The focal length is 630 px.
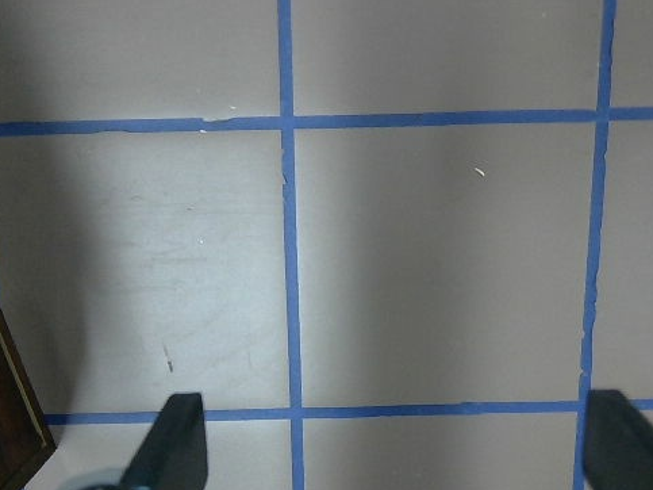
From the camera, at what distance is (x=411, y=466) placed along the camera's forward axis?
530 mm

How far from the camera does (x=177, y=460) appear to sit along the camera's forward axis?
0.125 metres

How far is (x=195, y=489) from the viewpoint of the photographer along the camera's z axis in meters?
0.137

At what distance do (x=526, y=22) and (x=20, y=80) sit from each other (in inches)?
14.75

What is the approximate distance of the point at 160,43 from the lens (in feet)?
1.541

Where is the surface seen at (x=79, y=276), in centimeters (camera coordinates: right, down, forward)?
(-19.5, 2.5, 50.5)

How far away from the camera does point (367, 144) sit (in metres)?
0.479

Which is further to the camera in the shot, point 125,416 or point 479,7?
point 125,416

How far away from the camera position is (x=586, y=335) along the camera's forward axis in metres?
0.505

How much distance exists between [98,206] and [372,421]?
0.914 feet

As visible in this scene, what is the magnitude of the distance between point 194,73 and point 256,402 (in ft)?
0.866

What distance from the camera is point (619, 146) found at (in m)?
0.475

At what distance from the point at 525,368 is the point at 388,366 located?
0.367 ft

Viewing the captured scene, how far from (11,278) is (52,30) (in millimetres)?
192

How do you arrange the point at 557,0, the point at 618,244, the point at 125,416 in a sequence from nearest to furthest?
the point at 557,0 → the point at 618,244 → the point at 125,416

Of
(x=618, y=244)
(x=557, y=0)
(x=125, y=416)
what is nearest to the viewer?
(x=557, y=0)

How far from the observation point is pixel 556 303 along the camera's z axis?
0.500m

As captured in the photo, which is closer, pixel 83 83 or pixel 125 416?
pixel 83 83

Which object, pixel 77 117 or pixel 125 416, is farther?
pixel 125 416

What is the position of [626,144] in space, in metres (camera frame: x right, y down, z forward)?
(0.228, -0.077, 0.475)

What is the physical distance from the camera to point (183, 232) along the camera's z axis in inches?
19.53

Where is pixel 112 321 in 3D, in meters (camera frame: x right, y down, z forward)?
(-0.171, 0.061, 0.511)

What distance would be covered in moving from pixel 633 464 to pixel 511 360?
16.04 inches
